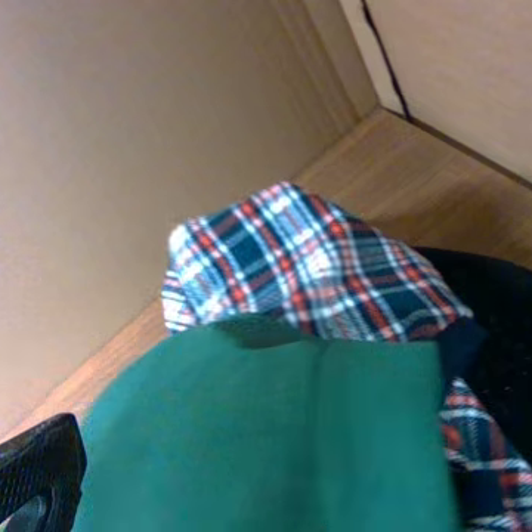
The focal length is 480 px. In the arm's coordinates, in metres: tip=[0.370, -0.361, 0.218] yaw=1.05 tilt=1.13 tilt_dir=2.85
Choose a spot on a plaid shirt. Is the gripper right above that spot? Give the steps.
Plaid shirt: at (285, 259)
Going straight down, the gripper lands at: (409, 496)
Offset right in the image ≈ -0.082 m
Offset up in the image ≈ 0.151 m
Image right, in the arm's axes = (cos(yaw), sin(yaw)) = (cos(1.05), sin(1.05)) = (0.498, 0.867)
Image up, in the arm's axes = (-sin(yaw), cos(yaw)) = (-0.867, 0.498)
Move = offset right × image right + offset up × image up = -0.082 × (0.498, 0.867) + 0.151 × (-0.867, 0.498) = (-0.172, 0.004) m
Goal = tip + move = (0.370, -0.361) + (-0.172, 0.004) = (0.198, -0.357) m
Length of the move = √((-0.172)² + 0.004²) = 0.172 m
Lined up (within 0.02 m)? 0.172 ≥ 0.02, so no
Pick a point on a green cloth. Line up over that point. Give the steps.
Green cloth: at (262, 429)
Going straight down, the gripper lands at: (409, 496)
Offset right in the image ≈ -0.043 m
Offset up in the image ≈ 0.020 m
Image right, in the arm's axes = (cos(yaw), sin(yaw)) = (cos(1.05), sin(1.05)) = (0.498, 0.867)
Image up, in the arm's axes = (-sin(yaw), cos(yaw)) = (-0.867, 0.498)
Move = offset right × image right + offset up × image up = -0.043 × (0.498, 0.867) + 0.020 × (-0.867, 0.498) = (-0.039, -0.027) m
Goal = tip + move = (0.370, -0.361) + (-0.039, -0.027) = (0.331, -0.388) m
Length of the move = √((-0.039)² + (-0.027)²) = 0.047 m
Lined up before moving (within 0.02 m)? 0.047 ≥ 0.02, so no
